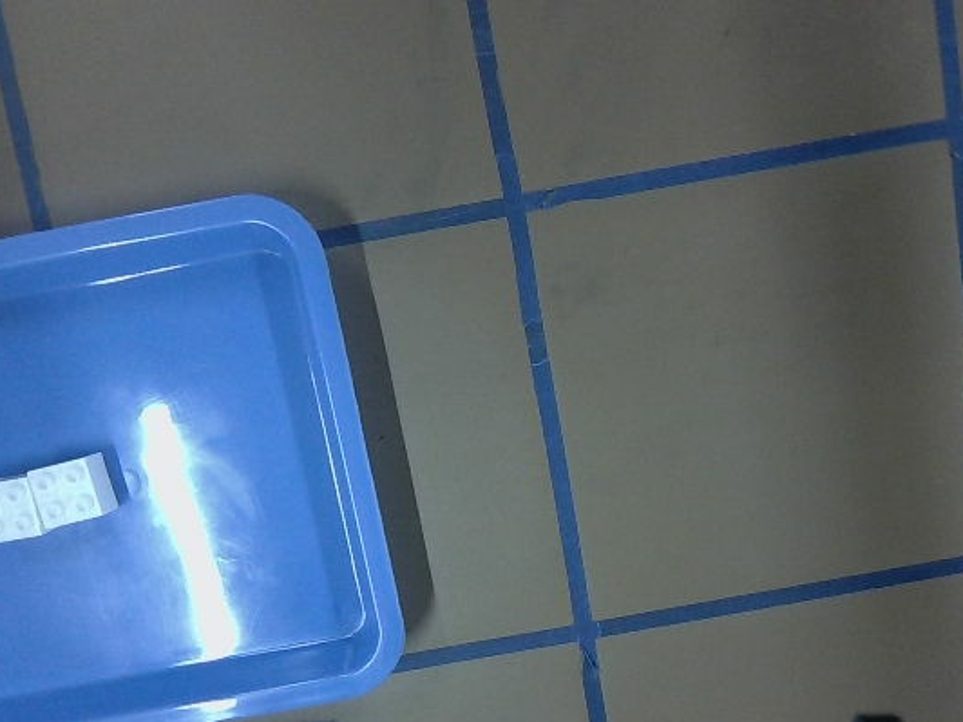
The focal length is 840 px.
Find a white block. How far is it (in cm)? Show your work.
Pixel: (73, 489)
Opposite edges: (65, 461), (80, 519)
Apparent size = sqrt((80 - 65)^2 + (519 - 461)^2) = 60 px
Real size: about 3.1 cm
Depth = focal length * real size / apparent size = 840 * 3.1 / 60 = 43.4 cm
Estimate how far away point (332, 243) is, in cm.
44.4
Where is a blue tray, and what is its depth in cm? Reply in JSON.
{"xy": [165, 342], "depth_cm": 44.9}
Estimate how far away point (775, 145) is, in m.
0.442
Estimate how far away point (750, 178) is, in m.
0.444
